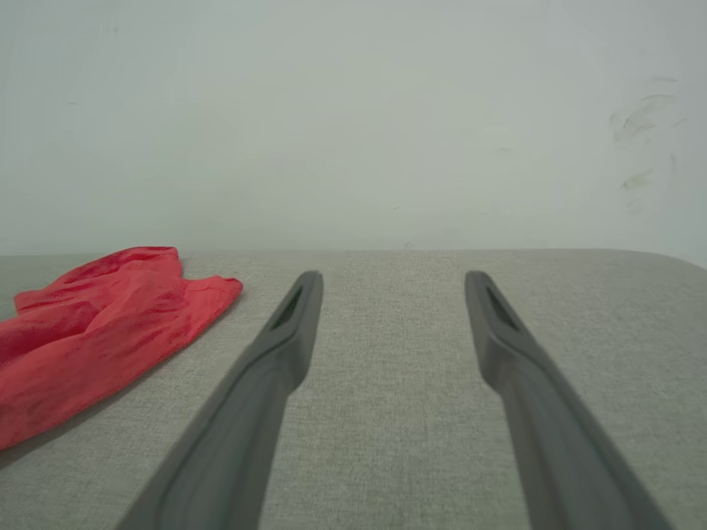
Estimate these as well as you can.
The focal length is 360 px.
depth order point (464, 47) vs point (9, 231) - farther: Point (9, 231)
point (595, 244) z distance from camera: 56 cm
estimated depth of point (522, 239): 58 cm
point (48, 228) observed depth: 68 cm
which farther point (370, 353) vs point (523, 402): Point (370, 353)
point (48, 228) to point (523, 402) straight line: 84 cm
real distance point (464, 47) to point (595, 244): 38 cm
